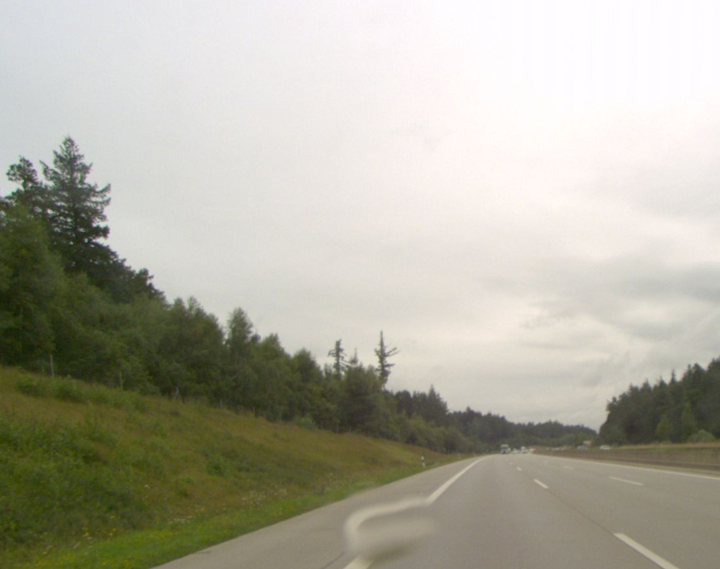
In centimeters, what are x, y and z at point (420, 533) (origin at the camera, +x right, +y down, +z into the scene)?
(115, 473, 1129)

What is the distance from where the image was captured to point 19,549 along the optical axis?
39.5 ft

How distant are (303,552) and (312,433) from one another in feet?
145

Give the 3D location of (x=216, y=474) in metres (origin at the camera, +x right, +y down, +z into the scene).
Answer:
(-5.62, 7.56, 25.16)

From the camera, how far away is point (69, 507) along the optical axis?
15.0 meters

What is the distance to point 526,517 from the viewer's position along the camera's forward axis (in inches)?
500

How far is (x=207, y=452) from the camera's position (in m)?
28.9

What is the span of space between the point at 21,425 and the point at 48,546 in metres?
10.5

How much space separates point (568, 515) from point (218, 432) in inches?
1013

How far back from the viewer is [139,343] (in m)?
49.8

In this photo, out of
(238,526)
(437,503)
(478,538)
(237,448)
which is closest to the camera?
(478,538)

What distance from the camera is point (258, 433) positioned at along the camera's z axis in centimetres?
4162

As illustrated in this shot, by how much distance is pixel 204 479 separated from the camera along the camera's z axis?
78.6 ft

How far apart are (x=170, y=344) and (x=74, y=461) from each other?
41898mm

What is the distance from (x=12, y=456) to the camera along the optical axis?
1771 centimetres

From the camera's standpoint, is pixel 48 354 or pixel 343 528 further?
pixel 48 354

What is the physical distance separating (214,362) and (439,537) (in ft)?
173

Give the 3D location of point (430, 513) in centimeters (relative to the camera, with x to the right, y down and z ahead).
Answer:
(176, 568, 1487)

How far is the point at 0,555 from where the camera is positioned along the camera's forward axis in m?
11.4

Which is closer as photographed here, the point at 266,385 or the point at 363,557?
the point at 363,557

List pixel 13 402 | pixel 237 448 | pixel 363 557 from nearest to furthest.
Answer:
pixel 363 557 → pixel 13 402 → pixel 237 448

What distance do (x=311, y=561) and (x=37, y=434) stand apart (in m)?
14.0
